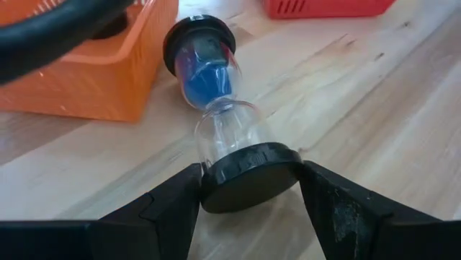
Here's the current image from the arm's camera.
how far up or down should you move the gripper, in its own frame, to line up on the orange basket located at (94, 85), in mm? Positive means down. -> -38
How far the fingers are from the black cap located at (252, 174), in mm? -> 19
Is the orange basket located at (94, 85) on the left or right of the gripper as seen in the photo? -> left
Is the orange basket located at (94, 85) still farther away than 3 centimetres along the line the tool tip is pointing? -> nope
